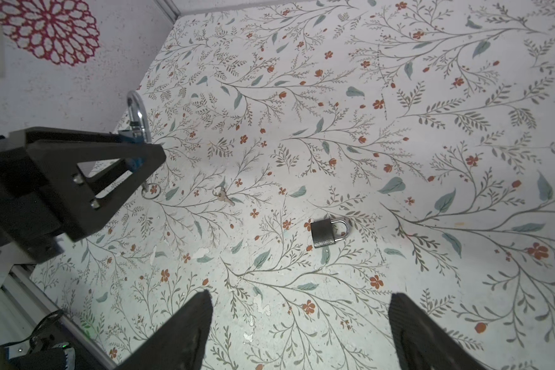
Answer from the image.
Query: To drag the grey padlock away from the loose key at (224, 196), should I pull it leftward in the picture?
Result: no
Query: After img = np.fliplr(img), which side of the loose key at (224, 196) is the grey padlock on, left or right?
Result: left
